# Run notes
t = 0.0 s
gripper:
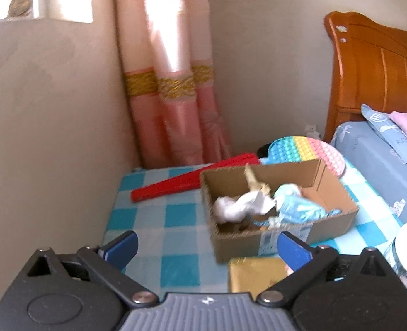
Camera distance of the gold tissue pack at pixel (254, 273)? Close to 0.204 metres.
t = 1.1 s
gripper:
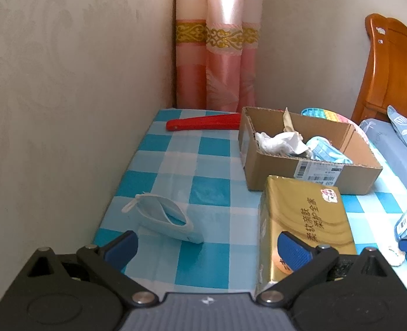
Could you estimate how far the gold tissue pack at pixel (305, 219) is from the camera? The depth is 0.187 metres.
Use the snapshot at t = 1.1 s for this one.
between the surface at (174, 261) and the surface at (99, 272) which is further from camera It would be the surface at (174, 261).
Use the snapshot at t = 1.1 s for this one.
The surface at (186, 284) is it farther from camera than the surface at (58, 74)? Yep
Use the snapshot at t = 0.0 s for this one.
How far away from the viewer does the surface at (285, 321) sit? Maybe 0.044 metres.
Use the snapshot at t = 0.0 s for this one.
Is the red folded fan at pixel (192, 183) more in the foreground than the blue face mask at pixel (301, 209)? Nope
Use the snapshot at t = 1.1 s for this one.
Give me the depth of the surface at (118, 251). Maybe 0.104 metres.
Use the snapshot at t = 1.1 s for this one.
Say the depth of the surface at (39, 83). 0.125 metres, roughly.
